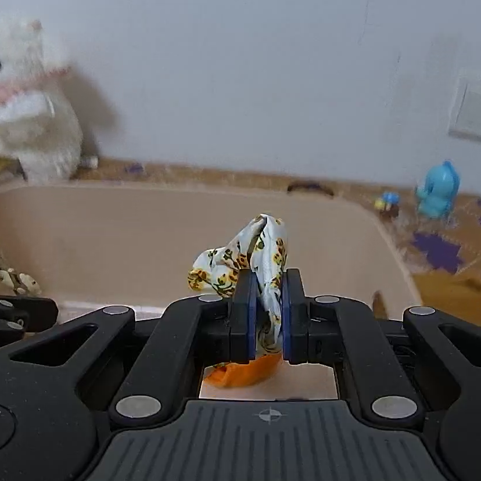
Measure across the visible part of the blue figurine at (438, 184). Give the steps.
Physical size ~ 7.6 cm
Opposite edges: (428, 216), (447, 160)
Size in the image = sqrt((447 - 428)**2 + (216 - 160)**2) = 59 px
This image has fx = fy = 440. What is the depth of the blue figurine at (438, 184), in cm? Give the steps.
Depth = focal length * physical size / size in the image = 440 * 7.6 / 59 = 56.7 cm
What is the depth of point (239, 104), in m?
0.573
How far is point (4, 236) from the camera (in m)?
0.298
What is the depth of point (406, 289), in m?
0.236
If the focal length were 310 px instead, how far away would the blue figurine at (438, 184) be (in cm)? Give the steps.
Depth = focal length * physical size / size in the image = 310 * 7.6 / 59 = 39.9 cm
